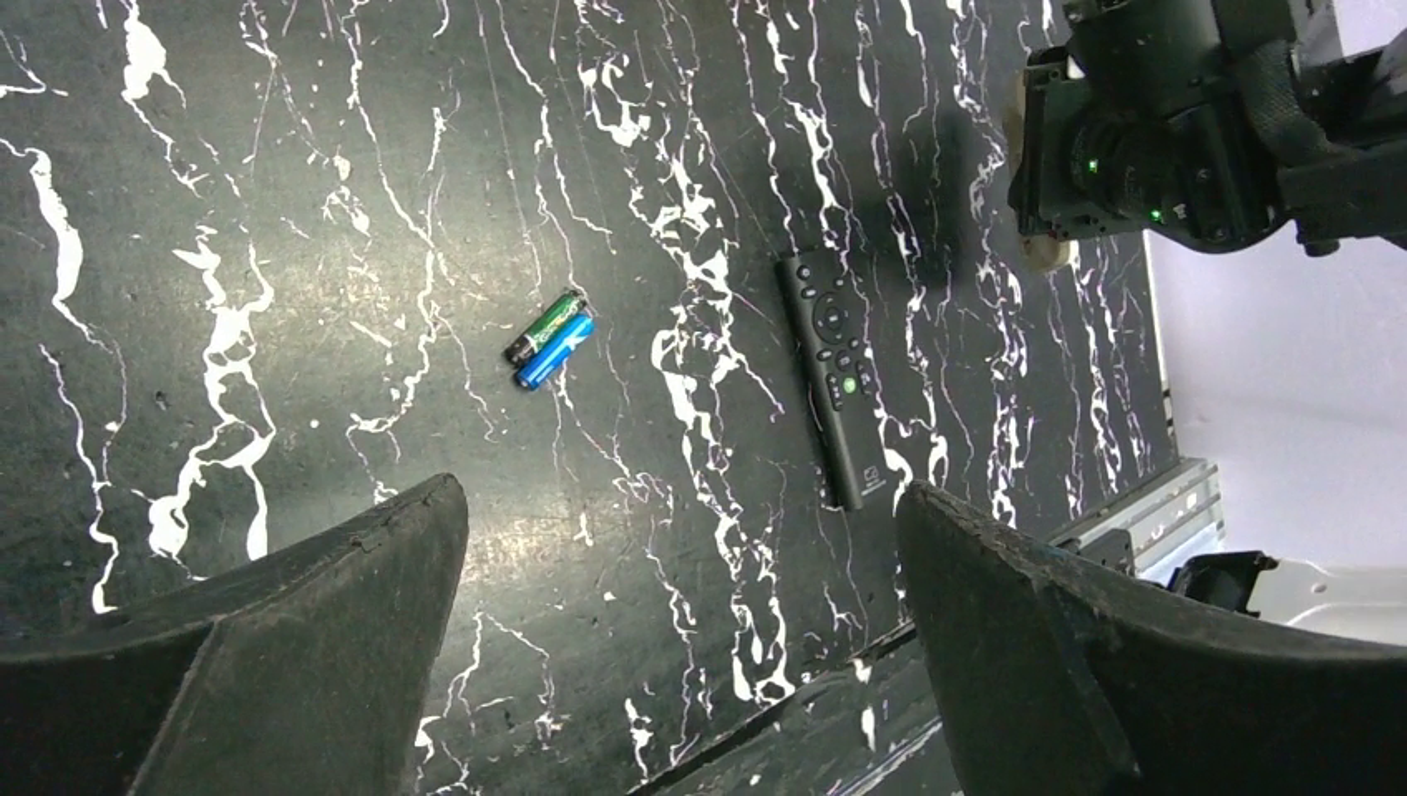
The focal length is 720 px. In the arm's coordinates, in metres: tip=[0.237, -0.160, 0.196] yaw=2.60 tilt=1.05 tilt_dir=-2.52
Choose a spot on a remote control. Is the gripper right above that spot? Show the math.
Remote control: pixel (823, 307)
Where the gripper would land: (433, 463)
Offset right in the picture ≈ 0.209 m
Offset up in the picture ≈ 0.086 m
Picture right, in the arm's axes = (cos(yaw), sin(yaw)) = (cos(2.60), sin(2.60)) = (-0.857, 0.516)
Picture up, in the arm's axes = (-sin(yaw), cos(yaw)) = (-0.516, -0.857)
Move = offset right × picture right + offset up × picture up = 0.209 × (-0.857, 0.516) + 0.086 × (-0.516, -0.857) = (-0.223, 0.034) m
Goal = tip + move = (0.237, -0.160) + (-0.223, 0.034) = (0.014, -0.126) m
Length of the move = √((-0.223)² + 0.034²) = 0.226 m
Lined up (within 0.02 m)? 0.226 ≥ 0.02, so no
